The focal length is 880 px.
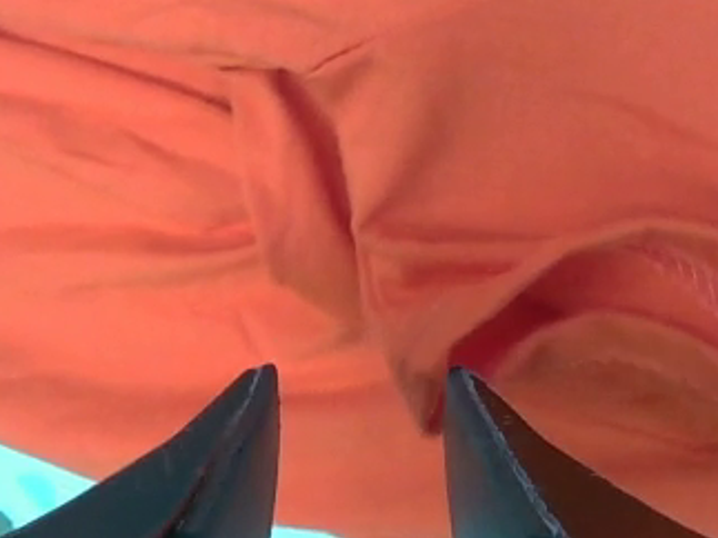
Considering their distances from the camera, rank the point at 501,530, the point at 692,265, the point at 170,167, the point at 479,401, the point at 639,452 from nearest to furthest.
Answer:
the point at 501,530 → the point at 479,401 → the point at 692,265 → the point at 639,452 → the point at 170,167

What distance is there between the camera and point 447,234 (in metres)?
0.171

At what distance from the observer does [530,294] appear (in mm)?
169

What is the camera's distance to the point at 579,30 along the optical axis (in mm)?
161

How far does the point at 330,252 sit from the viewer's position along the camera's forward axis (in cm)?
17.9

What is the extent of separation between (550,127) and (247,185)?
62mm

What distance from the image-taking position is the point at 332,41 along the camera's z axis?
0.179 m

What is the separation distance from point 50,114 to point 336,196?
0.093 m

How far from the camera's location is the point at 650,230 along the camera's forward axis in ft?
0.514

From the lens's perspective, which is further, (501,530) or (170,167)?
(170,167)

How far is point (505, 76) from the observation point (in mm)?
163

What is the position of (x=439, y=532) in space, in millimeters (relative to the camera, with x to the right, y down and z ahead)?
(19, 64, 210)

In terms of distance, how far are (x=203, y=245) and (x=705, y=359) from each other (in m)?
0.121

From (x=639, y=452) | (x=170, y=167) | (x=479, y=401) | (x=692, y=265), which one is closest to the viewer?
(x=479, y=401)

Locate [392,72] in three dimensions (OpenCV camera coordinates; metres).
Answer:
(0.006, -0.037, 0.165)

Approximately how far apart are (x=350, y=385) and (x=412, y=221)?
0.186ft

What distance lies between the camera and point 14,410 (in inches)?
10.24

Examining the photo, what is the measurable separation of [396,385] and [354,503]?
0.143 feet

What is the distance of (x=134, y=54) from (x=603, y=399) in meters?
0.134

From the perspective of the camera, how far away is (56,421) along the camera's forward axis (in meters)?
0.254

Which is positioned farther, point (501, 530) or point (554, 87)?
point (554, 87)

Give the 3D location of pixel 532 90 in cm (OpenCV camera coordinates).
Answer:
(3.2, -3.3, 16.3)

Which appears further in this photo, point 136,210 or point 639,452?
point 136,210
